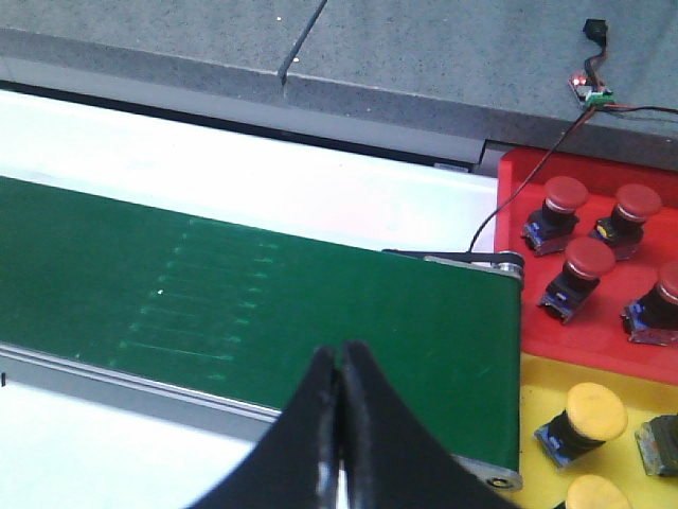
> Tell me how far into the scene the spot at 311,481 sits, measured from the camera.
6.5 cm
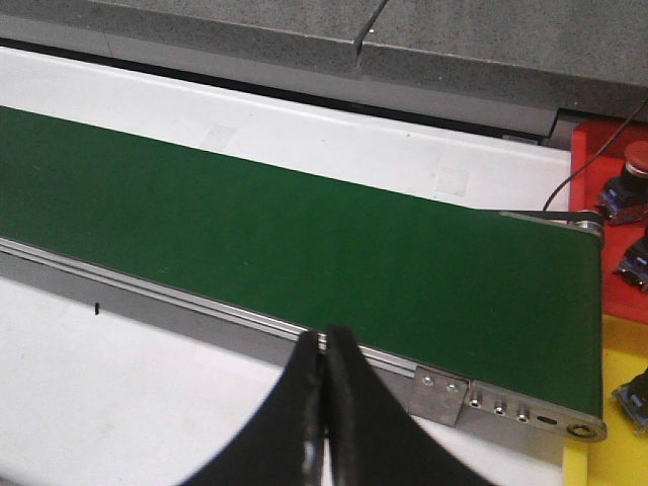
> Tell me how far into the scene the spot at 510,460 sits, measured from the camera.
34.9 cm
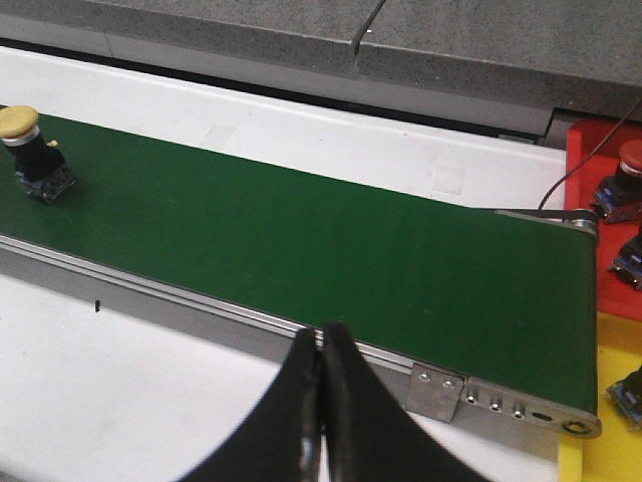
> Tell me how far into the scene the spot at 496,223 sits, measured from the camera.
40.0 cm
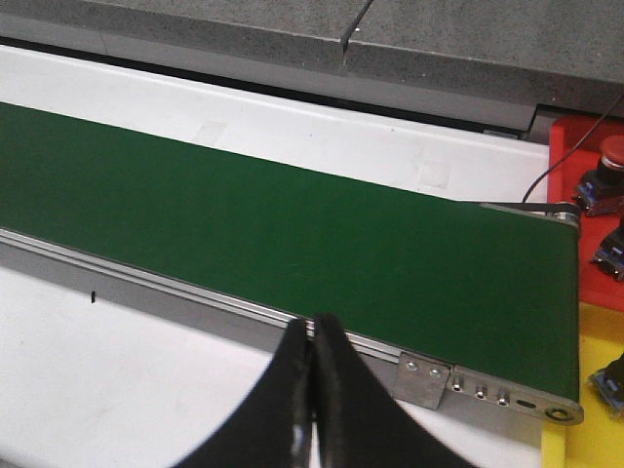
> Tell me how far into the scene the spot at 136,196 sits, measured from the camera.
42.6 cm
